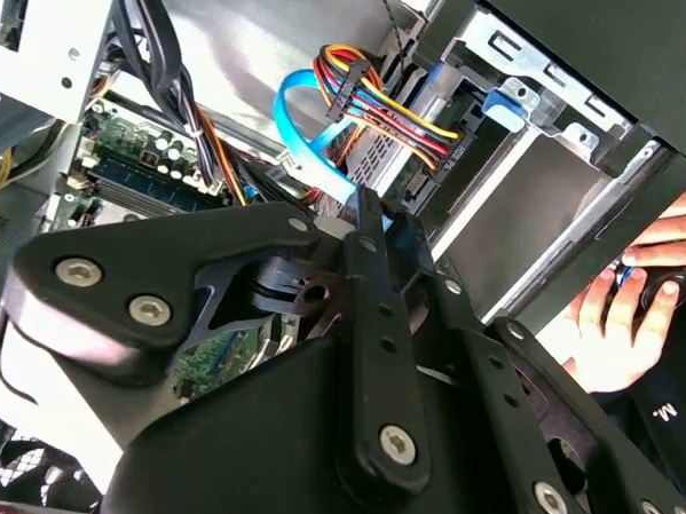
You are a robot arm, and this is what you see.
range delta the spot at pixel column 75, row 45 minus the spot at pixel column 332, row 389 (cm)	6.5
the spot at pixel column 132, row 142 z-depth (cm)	30.7
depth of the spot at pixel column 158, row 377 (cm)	7.0
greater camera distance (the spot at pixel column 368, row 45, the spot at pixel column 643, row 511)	spot at pixel column 368, row 45
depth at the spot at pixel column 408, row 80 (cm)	22.4
